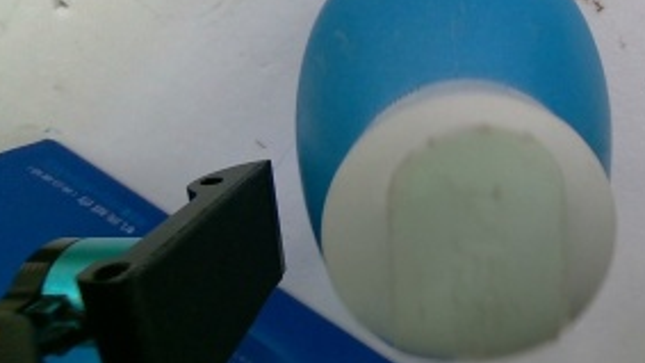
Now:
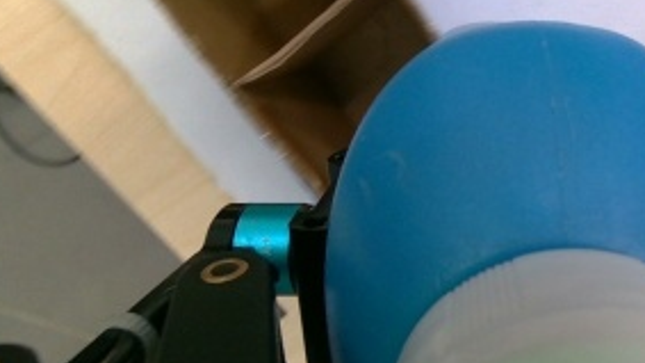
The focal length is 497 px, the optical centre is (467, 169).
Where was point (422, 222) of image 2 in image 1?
moved
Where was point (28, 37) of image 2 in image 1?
out of view
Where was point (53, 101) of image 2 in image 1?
out of view
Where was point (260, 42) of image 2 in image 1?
out of view
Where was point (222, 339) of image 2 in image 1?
on the gripper
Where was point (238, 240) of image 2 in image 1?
on the gripper
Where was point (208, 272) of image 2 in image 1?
on the gripper
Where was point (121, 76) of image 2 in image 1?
out of view
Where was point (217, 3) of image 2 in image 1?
out of view
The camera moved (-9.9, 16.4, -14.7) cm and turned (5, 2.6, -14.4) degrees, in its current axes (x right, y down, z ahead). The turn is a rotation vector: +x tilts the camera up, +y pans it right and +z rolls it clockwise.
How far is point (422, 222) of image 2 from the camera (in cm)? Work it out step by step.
Match in image 1: it moved, so can't triangulate
Depth by eye ≈ 7.9 cm
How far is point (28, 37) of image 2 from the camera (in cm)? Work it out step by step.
Match in image 1: out of view, so can't triangulate
Depth by eye ≈ 40.0 cm
